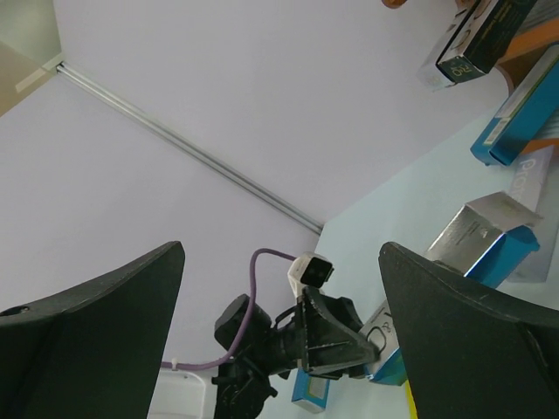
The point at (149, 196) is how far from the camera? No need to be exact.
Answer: 95 centimeters.
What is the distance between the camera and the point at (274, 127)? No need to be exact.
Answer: 88 centimeters.
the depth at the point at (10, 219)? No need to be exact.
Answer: 79 centimeters.
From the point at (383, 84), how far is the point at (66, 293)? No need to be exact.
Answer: 72 centimeters.
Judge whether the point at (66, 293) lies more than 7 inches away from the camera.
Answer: No.
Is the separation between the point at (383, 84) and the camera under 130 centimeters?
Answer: Yes.
